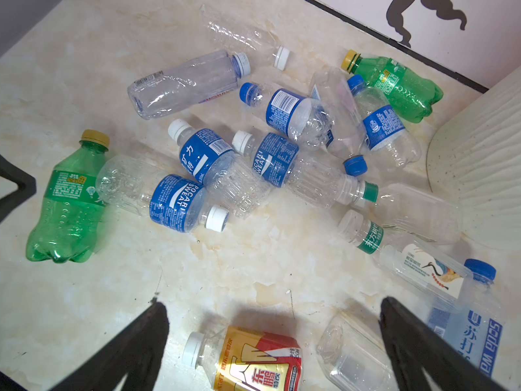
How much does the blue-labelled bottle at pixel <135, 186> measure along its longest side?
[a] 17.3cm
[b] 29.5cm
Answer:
a
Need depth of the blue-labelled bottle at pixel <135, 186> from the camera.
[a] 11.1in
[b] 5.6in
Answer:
a
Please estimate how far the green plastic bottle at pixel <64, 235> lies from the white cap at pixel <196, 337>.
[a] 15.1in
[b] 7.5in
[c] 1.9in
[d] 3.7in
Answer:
b
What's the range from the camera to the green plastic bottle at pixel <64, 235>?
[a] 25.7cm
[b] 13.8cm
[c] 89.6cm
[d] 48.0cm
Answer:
a
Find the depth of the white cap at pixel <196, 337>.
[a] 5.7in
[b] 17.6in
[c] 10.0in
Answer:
c
